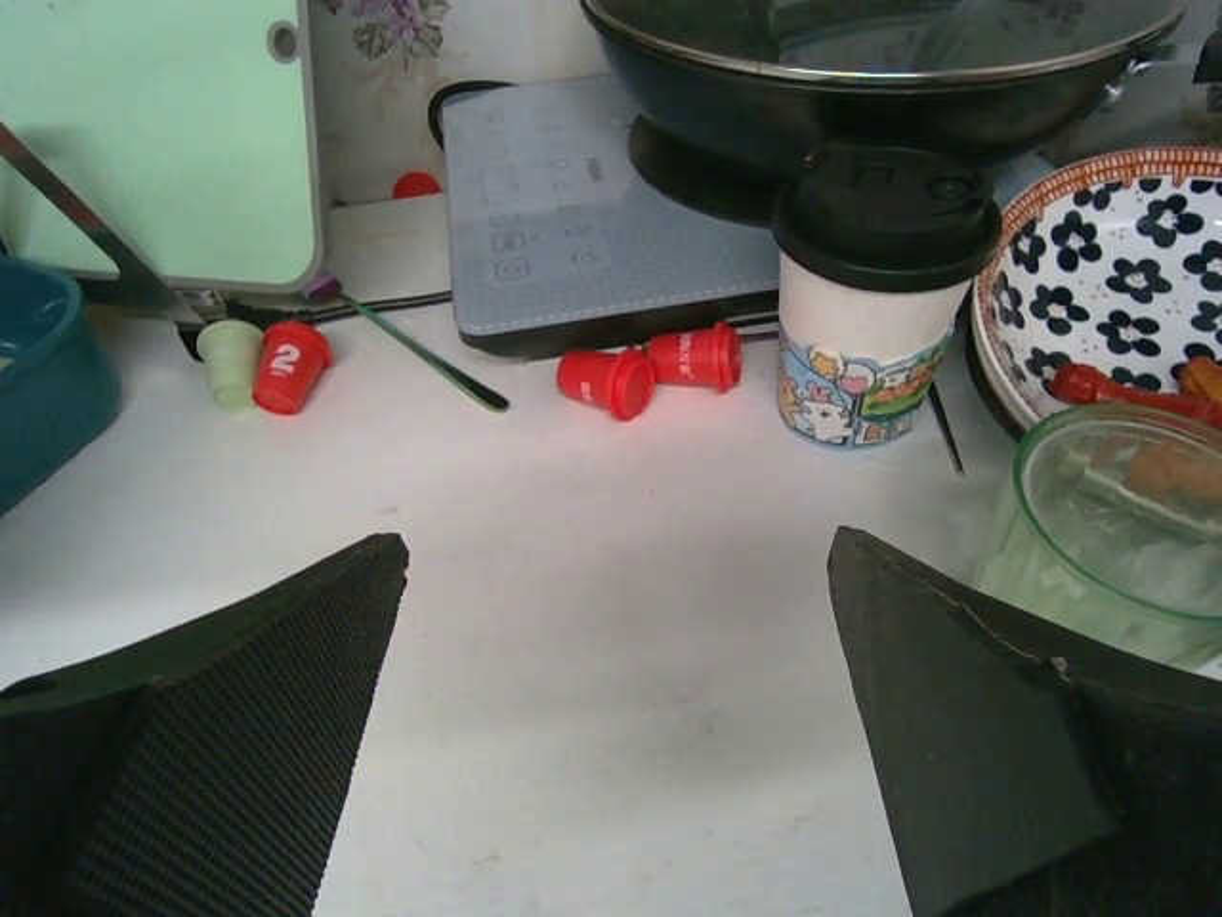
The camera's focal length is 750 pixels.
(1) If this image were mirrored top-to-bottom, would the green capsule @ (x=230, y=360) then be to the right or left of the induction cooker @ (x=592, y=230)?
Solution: left
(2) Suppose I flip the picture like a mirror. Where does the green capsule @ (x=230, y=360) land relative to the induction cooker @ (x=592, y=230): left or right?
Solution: right
